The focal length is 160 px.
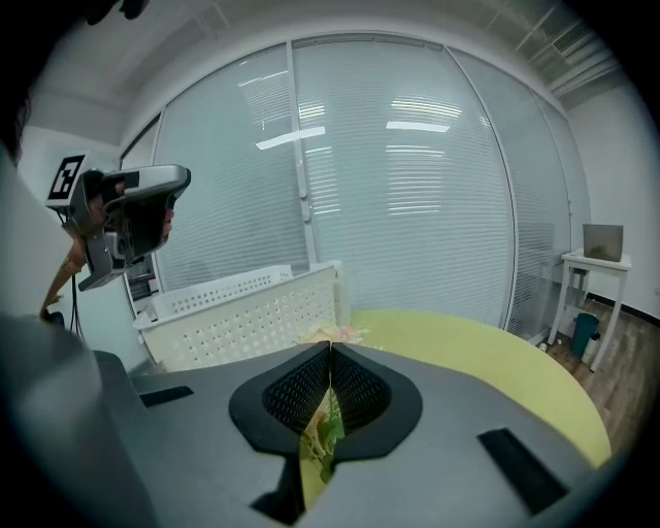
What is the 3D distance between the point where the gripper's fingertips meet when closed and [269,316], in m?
0.146

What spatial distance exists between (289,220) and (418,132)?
702 mm

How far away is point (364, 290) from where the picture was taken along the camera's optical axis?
65.2 centimetres

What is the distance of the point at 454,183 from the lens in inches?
21.02

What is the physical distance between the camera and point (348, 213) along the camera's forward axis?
0.604 meters

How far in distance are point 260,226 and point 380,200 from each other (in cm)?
51.8

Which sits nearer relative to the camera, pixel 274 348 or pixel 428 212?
pixel 274 348

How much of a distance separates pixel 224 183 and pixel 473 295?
1346 millimetres

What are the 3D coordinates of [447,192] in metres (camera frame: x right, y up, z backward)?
(0.507, 0.313, -0.545)

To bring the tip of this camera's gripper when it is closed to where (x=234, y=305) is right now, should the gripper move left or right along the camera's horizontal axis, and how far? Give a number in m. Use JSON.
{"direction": "left", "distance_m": 0.117}

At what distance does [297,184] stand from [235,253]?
1.392ft

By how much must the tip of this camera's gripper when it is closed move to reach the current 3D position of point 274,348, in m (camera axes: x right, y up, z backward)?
(-0.083, -0.084, -0.123)

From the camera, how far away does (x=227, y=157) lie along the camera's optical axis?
594 mm

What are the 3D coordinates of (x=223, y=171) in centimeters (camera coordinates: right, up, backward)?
(-52.1, 45.5, -60.7)

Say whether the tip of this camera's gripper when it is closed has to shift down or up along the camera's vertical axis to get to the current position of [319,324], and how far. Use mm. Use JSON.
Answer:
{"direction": "down", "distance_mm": 71}

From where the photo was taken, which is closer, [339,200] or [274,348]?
[274,348]

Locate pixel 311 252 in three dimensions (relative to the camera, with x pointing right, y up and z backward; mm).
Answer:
(-73, 50, -622)

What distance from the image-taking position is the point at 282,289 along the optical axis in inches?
9.33

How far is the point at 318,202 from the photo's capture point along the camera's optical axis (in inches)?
23.78

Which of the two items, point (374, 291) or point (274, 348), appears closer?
point (274, 348)

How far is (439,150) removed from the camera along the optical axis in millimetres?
516

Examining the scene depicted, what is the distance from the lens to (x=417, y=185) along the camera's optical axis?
1.825ft

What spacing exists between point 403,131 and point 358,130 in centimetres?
20.3

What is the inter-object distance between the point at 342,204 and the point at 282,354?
59.7cm

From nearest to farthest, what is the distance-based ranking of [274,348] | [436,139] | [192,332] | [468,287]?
[192,332] → [274,348] → [436,139] → [468,287]

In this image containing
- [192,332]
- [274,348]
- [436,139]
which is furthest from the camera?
[436,139]

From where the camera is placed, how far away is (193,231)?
2.171 ft
